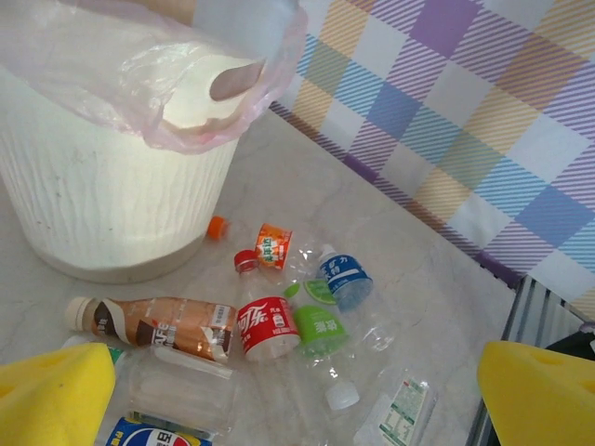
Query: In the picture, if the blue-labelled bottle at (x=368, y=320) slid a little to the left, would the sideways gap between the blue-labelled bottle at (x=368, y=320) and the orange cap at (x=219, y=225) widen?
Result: no
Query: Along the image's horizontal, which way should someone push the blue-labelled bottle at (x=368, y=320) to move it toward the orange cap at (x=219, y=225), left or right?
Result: left
